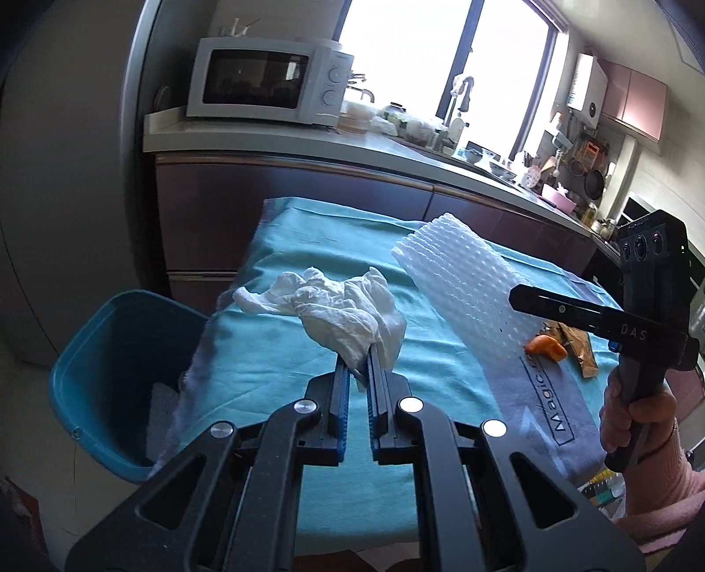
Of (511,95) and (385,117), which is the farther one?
(511,95)

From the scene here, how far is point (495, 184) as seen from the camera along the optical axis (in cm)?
82.9

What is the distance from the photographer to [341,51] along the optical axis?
55.8 centimetres

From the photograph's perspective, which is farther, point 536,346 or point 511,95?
point 511,95

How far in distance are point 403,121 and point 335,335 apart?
1.219 m

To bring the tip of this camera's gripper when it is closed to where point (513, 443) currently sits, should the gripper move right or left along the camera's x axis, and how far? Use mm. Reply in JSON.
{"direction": "right", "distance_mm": 45}

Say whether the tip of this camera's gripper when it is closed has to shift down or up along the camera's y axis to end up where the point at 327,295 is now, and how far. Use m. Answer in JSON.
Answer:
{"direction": "up", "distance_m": 0.029}

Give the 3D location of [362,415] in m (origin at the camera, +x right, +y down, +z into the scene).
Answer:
(0.005, 0.094, 0.178)

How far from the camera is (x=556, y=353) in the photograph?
27.6 cm

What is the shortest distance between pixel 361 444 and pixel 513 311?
0.463 ft

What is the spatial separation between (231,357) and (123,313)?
210mm

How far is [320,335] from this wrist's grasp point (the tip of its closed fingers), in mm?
22

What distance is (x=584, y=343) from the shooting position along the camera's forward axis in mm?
289

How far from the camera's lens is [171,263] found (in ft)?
1.997

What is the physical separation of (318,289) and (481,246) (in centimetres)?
13.2

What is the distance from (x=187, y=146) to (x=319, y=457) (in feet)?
2.020

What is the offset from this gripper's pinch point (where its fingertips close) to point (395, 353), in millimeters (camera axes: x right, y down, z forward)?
(21, 0, 3)

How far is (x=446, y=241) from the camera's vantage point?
0.642 feet

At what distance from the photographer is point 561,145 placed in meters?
1.294

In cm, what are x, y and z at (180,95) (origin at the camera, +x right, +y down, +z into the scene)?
(-49.7, -53.8, 50.8)

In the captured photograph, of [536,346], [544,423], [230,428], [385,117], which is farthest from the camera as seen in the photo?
[385,117]

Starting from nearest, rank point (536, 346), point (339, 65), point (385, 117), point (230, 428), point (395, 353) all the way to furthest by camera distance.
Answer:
1. point (230, 428)
2. point (395, 353)
3. point (536, 346)
4. point (339, 65)
5. point (385, 117)

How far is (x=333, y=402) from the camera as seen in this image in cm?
8.4

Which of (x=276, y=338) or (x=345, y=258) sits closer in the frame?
(x=276, y=338)

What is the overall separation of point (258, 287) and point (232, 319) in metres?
0.044

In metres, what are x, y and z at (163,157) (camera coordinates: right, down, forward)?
(-0.421, -0.279, 0.437)

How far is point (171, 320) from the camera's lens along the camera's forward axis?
0.888 feet
